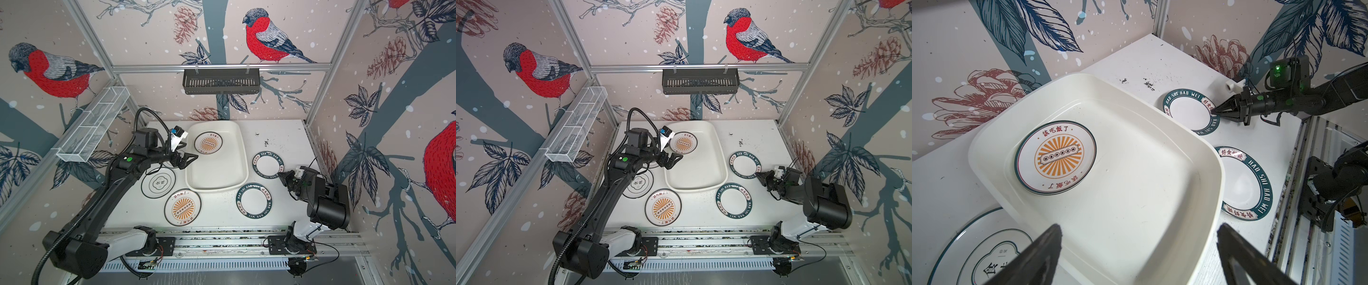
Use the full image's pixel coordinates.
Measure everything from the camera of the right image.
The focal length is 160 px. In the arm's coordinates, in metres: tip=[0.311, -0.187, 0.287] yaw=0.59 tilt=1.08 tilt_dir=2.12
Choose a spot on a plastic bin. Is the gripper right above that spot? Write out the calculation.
Plastic bin: pixel (1218, 173)
Spot straight below the gripper: (1126, 252)
Gap right in the picture ~ 0.187 m
Gap up in the picture ~ 0.126 m
Picture right, in the arm's axes = (cos(yaw), sin(yaw)) = (cos(0.59), sin(0.59)) = (0.831, 0.556)
Picture up, in the arm's axes = (-sin(yaw), cos(yaw)) = (-0.556, 0.831)
Move = gap right * picture right + gap up * picture up = 0.187 * (0.831, 0.556) + 0.126 * (-0.556, 0.831) = (0.085, 0.209) m
Target = tip + move = (0.311, -0.187) + (0.085, 0.209) = (0.396, 0.022) m
Length of the move = sqrt(0.085**2 + 0.209**2) = 0.226 m
Lined up (within 0.02 m)? 0.226 >= 0.02, so no
